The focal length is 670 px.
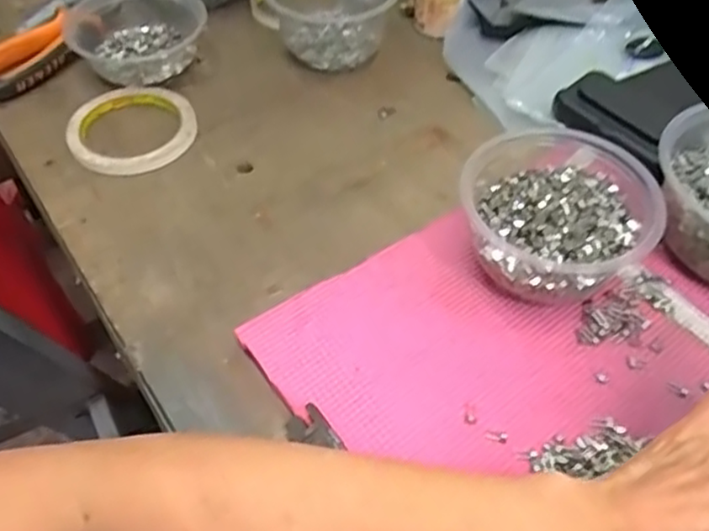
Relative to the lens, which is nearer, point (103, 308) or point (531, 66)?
point (103, 308)

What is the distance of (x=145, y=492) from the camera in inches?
10.40

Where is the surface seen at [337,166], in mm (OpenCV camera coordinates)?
(-13, -76, 516)

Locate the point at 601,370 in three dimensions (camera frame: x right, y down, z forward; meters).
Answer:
(0.142, 0.061, 0.387)

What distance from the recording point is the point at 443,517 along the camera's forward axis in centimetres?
27.3

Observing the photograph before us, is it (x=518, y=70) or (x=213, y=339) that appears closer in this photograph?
(x=213, y=339)

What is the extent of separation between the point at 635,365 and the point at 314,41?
1.264 ft

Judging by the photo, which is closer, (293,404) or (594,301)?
(293,404)

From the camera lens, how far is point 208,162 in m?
0.509

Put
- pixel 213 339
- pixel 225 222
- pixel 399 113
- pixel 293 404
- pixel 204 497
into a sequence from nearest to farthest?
pixel 204 497, pixel 293 404, pixel 213 339, pixel 225 222, pixel 399 113

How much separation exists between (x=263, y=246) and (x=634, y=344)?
0.244 m

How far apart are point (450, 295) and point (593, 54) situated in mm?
300

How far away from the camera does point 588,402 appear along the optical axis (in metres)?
0.374

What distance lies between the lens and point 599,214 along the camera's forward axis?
0.403 meters

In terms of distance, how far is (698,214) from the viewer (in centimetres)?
40.1

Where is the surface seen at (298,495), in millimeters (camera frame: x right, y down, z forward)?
(-23, 93, 273)

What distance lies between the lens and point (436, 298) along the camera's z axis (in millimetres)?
422

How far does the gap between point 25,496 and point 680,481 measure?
0.260 m

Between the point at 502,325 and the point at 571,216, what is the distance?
7.7cm

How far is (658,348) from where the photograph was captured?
396 mm

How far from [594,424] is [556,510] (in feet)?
0.335

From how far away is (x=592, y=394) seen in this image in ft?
1.238

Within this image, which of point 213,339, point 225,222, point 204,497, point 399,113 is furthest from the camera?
point 399,113
